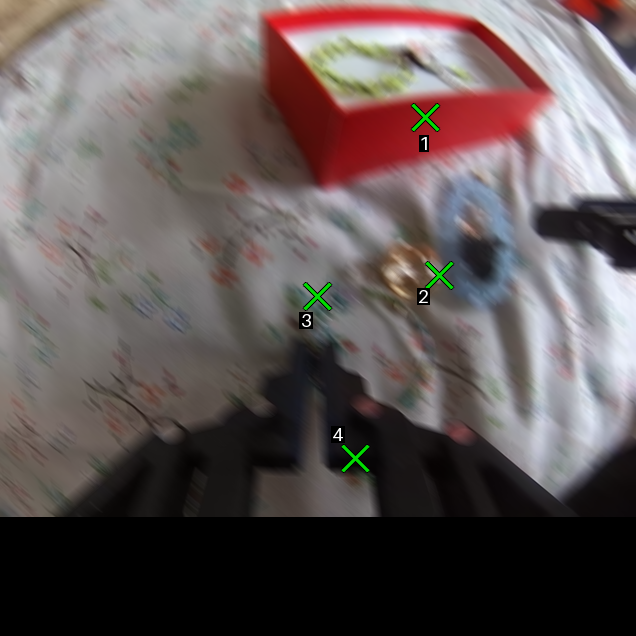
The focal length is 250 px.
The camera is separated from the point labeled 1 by 120 mm.
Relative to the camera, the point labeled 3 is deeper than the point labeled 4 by 72 mm.
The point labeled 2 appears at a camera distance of 147 mm.
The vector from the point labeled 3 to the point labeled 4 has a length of 81 mm.
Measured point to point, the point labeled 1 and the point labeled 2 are 82 mm apart.
